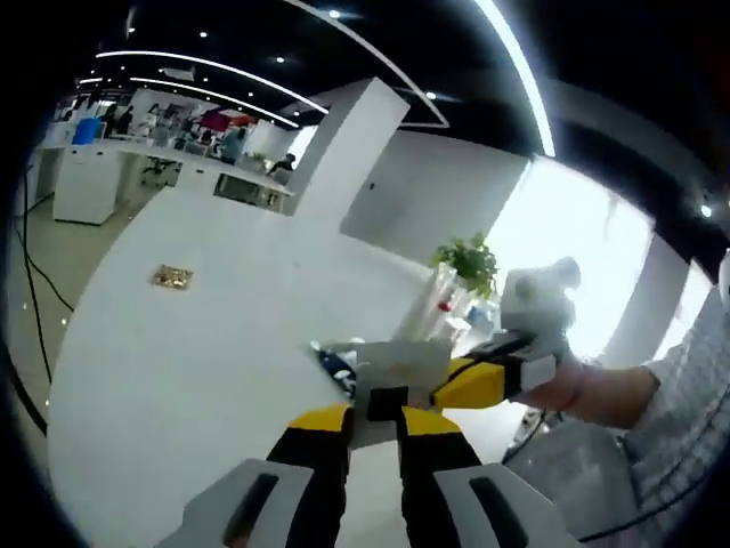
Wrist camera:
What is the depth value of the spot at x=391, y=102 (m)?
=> approximately 2.20 m
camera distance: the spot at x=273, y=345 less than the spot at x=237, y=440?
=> no
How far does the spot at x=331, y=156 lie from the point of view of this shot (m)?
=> approximately 2.29 m
